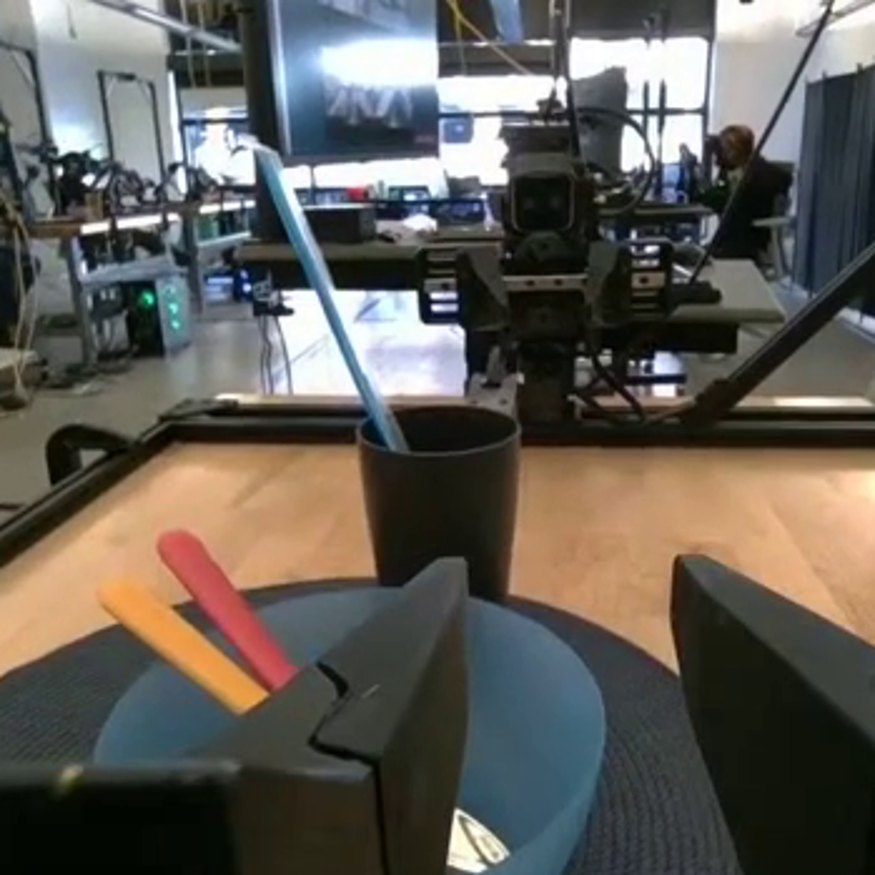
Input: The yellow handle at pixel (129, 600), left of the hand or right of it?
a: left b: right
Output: a
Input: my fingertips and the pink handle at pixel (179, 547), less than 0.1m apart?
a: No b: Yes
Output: a
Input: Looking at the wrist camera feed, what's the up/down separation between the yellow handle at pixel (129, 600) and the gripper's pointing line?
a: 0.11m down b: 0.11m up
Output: a
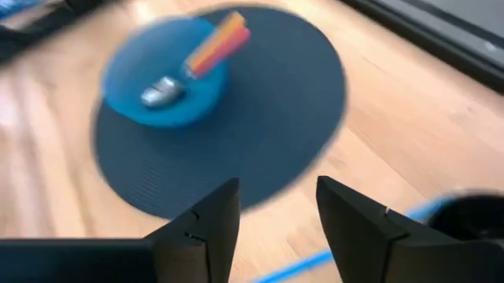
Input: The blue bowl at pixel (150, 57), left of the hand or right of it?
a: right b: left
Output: b
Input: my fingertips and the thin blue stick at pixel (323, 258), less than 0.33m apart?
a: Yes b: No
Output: a
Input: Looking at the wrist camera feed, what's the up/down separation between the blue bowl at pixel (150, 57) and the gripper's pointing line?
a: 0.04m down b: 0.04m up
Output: b
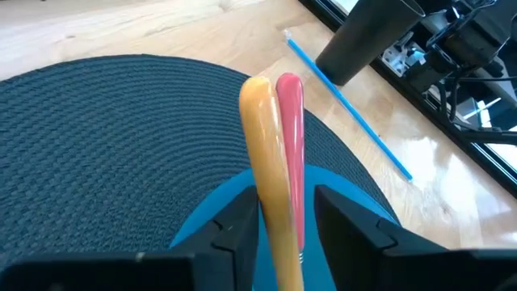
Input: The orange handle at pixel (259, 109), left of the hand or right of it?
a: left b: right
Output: a
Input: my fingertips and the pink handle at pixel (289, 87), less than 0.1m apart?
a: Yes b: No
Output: a
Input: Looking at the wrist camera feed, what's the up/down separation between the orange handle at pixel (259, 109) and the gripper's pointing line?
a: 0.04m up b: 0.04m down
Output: a
